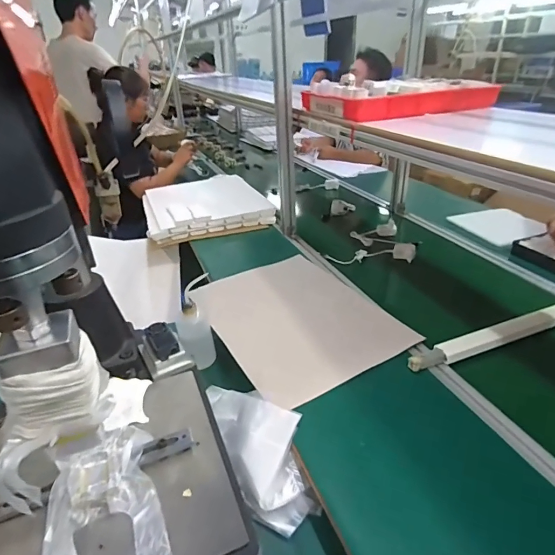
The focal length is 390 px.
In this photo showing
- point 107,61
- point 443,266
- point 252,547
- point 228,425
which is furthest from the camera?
point 107,61

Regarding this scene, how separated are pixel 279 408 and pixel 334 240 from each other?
0.899m

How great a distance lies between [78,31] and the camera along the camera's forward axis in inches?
78.18

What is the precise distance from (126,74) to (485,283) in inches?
65.95

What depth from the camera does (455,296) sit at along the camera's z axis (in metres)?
1.329

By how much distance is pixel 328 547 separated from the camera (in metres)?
0.572

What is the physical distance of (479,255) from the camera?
1.252m

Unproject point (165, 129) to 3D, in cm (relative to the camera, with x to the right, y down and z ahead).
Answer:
(-76.3, -101.2, 266.9)

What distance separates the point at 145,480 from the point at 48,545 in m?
0.130

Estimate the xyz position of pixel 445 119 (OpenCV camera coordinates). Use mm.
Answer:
(467, -438, 1086)

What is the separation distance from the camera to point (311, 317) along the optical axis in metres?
0.960

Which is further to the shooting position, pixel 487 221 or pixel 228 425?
pixel 487 221

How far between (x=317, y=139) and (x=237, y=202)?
84.4cm

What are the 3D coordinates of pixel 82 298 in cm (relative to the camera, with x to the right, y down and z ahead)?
(-35.8, 3.8, 71.8)

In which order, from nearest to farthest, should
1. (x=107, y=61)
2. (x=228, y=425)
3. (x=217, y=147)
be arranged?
(x=228, y=425) < (x=107, y=61) < (x=217, y=147)

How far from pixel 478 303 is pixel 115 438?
1120mm

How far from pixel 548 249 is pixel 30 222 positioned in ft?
3.859

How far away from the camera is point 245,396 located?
74.1 cm

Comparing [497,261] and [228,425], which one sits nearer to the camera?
[228,425]

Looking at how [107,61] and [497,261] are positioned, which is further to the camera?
[107,61]

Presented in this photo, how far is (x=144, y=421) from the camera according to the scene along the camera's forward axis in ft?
2.238

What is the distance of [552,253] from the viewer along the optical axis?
1.041m

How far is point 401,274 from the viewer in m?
1.474
